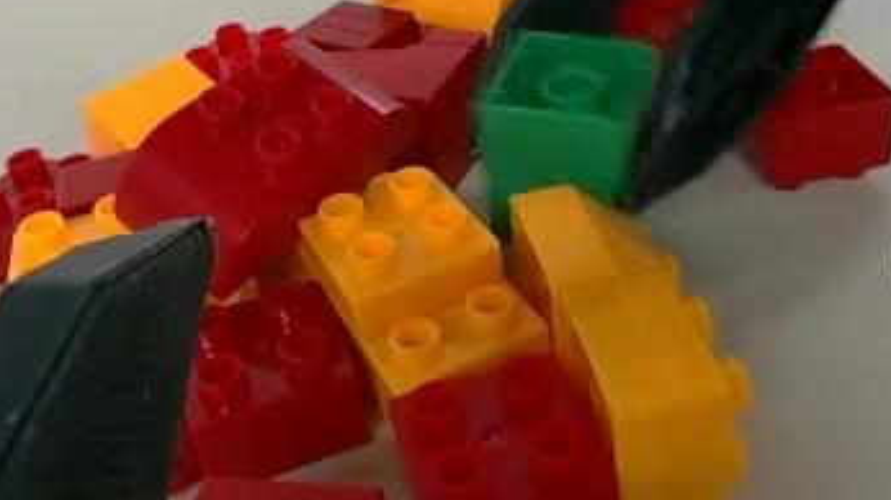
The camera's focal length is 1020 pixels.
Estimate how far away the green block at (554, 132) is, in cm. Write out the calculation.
True size ≈ 3.4 cm
Opposite edges: (477, 129), (639, 136)
Size in the image = √((639 − 477)² + (136 − 129)²) = 162 px
Distance from the camera = focal length × true size ÷ size in the image = 1020 × 3.4 ÷ 162 = 21.4 cm
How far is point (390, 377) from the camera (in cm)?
17.9
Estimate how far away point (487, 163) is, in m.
0.215
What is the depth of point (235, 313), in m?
0.198
